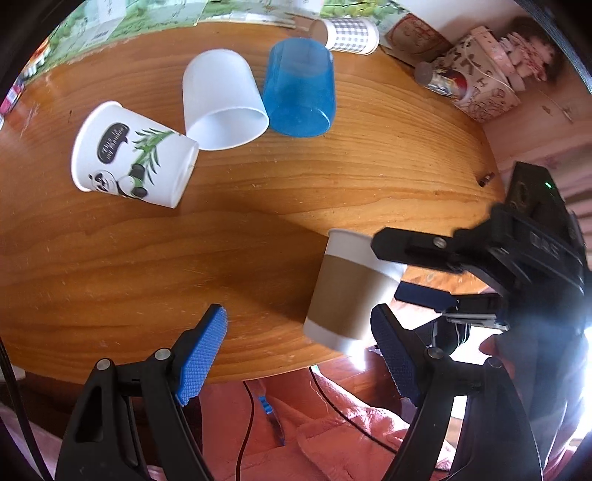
The actual distance between the can at pixel [444, 79] and the blue cup at pixel [299, 88] is close to 347 mm.
The actual distance between the brown-sleeved white paper cup at pixel [347, 292] and the round wooden table at pixel [110, 259] is close to 187 mm.
The actual distance between point [332, 366] and the panda paper cup at pixel [129, 155] is close to 1159 mm.
The actual distance between point [355, 104] and point [162, 201] is close to 247 mm.
